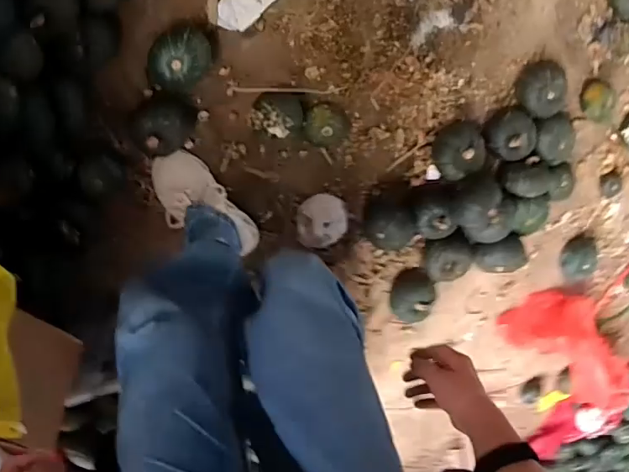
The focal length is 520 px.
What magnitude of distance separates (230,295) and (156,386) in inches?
7.01

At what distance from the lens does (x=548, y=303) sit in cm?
119.4

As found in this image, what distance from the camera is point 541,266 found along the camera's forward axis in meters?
1.179

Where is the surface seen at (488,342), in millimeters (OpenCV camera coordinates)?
(443, 280, 1259)

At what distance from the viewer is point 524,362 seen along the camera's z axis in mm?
1281

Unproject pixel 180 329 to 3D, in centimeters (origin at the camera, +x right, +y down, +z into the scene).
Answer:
(-14.8, 10.5, 55.3)

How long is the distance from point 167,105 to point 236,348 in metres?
0.426

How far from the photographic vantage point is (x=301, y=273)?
569mm

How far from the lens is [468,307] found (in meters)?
1.174

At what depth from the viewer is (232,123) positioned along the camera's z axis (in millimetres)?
867

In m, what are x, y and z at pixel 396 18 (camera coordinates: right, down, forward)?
(0.141, -0.373, 0.826)

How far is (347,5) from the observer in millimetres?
801

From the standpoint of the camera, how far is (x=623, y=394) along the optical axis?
1.290m

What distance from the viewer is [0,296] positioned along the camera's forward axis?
52.4cm
